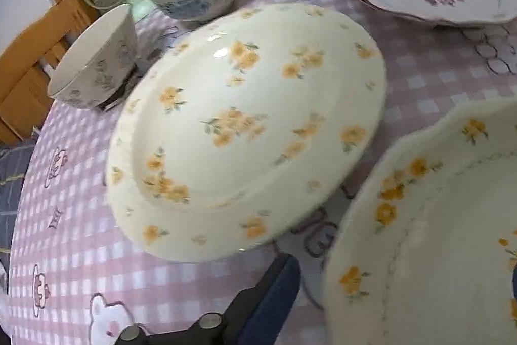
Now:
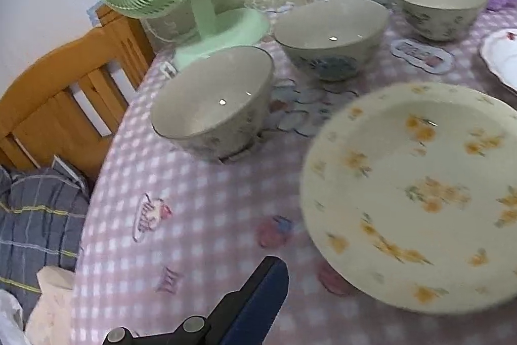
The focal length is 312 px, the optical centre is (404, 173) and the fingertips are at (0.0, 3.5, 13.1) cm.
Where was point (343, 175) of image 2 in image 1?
[152, 112]
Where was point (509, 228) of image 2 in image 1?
[283, 164]
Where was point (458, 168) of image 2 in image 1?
[268, 95]
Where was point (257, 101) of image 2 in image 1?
[105, 52]
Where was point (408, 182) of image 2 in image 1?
[213, 114]
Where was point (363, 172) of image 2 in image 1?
[176, 107]
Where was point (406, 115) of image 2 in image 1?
[233, 42]
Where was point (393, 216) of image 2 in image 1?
[183, 150]
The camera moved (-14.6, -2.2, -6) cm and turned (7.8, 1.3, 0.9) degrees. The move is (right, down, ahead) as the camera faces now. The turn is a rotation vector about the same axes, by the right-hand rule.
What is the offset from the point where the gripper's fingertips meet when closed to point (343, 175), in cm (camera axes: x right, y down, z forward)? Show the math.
Match in image 1: (152, 112)
Lens distortion: too large to triangulate
Estimated depth ≈ 23.3 cm
Right of the camera = (x − centre x) × depth / focal length = (343 − 404) × 23.3 / 312 = -4.6 cm
Down from the camera = (y − centre y) × depth / focal length = (175 − 173) × 23.3 / 312 = 0.1 cm
From the fingertips = (right, down, depth) − fingertips = (-4.6, 0.1, 23.3) − (0.0, 3.5, 13.1) = (-4.6, -3.4, 10.2) cm
Is that point where the fingertips would close? no
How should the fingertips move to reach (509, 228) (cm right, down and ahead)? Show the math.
Match in image 1: (283, 164)
Lens distortion: small
Corrected for the turn = (283, 164) rotated by (-7.8, -1.3, -0.9) degrees = (274, 209)
Disparity in x = 274 − 509 = -235 px
Pixels from centre = 274 − 404 = -130 px
Depth = (focal length × move right − pixels from centre × move ahead) / disparity = (312 × (-14.6) − (-130) × (-6)) / (-235) = (-4555.2 − 780) / (-235) = -5335.2 / (-235) = 22.7 cm
Right of the camera ≈ 8.0 cm
Down from the camera ≈ 4.2 cm
From the fingertips = (right, down, depth) − fingertips = (8.0, 4.2, 22.7) − (0.0, 3.5, 13.1) = (8.0, 0.7, 9.6) cm
Is that point where the fingertips would close? no
